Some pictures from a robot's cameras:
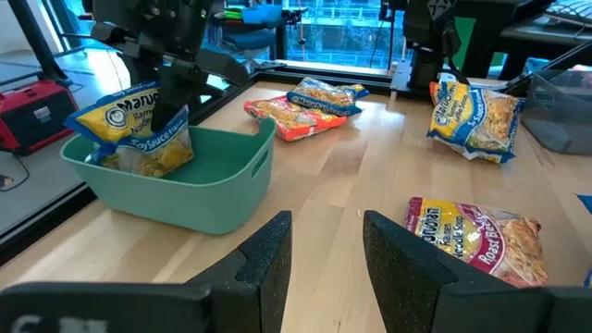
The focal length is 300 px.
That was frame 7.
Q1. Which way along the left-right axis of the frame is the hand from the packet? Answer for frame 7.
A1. Left.

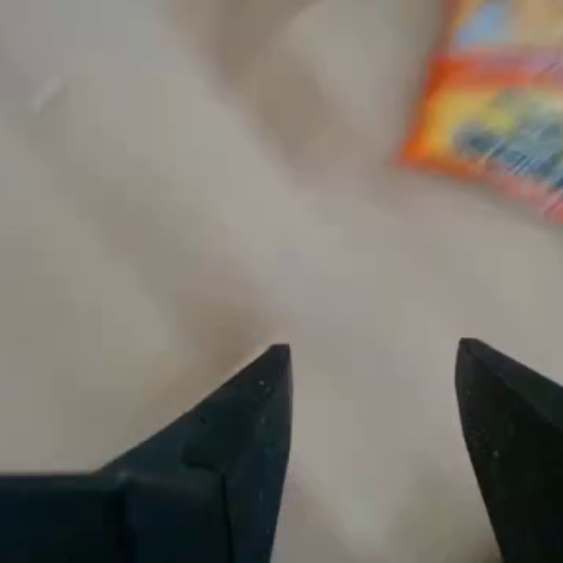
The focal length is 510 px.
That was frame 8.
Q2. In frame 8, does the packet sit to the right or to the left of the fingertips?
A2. Right.

